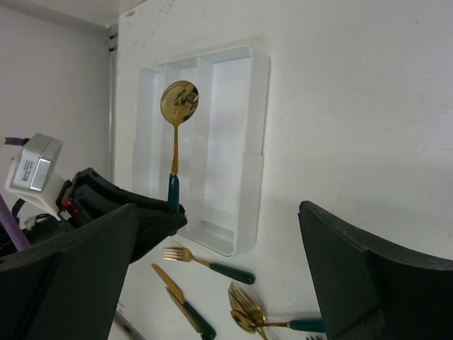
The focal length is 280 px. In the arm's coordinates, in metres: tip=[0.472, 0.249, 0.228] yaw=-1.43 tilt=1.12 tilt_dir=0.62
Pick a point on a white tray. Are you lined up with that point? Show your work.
White tray: pixel (221, 139)
Where the gripper would land if lowered straight down: (355, 195)
Gap right in the image ≈ -0.185 m
Gap up in the image ≈ 0.080 m
Image right, in the arm's axes = (cos(yaw), sin(yaw)) = (cos(-1.43), sin(-1.43)) = (0.140, -0.990)
Image up, in the arm's axes = (-sin(yaw), cos(yaw)) = (0.990, 0.140)
Move = gap right × image right + gap up × image up = -0.185 × (0.140, -0.990) + 0.080 × (0.990, 0.140) = (0.053, 0.194) m
Goal = tip + move = (0.472, 0.249) + (0.053, 0.194) = (0.525, 0.443) m
Distance to move = √(0.053² + 0.194²) = 0.201 m
Lined up (within 0.02 m)? 0.201 ≥ 0.02, so no
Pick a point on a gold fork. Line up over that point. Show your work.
Gold fork: pixel (172, 253)
Where the gripper would land if lowered straight down: (355, 195)
Gap right in the image ≈ -0.322 m
Gap up in the image ≈ -0.108 m
Image right, in the arm's axes = (cos(yaw), sin(yaw)) = (cos(-1.43), sin(-1.43)) = (0.140, -0.990)
Image up, in the arm's axes = (-sin(yaw), cos(yaw)) = (0.990, 0.140)
Move = gap right × image right + gap up × image up = -0.322 × (0.140, -0.990) + (-0.108) × (0.990, 0.140) = (-0.152, 0.304) m
Goal = tip + move = (0.472, 0.249) + (-0.152, 0.304) = (0.320, 0.553) m
Distance to move = √((-0.152)² + 0.304²) = 0.340 m
Lined up before the move (within 0.02 m)? 0.340 ≥ 0.02, so no
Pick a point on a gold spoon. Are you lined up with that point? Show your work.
Gold spoon: pixel (180, 97)
Where the gripper would land if lowered straight down: (355, 195)
Gap right in the image ≈ -0.122 m
Gap up in the image ≈ 0.103 m
Image right, in the arm's axes = (cos(yaw), sin(yaw)) = (cos(-1.43), sin(-1.43)) = (0.140, -0.990)
Image up, in the arm's axes = (-sin(yaw), cos(yaw)) = (0.990, 0.140)
Move = gap right × image right + gap up × image up = -0.122 × (0.140, -0.990) + 0.103 × (0.990, 0.140) = (0.085, 0.135) m
Goal = tip + move = (0.472, 0.249) + (0.085, 0.135) = (0.557, 0.384) m
Distance to move = √(0.085² + 0.135²) = 0.160 m
Lined up (within 0.02 m)? 0.160 ≥ 0.02, so no
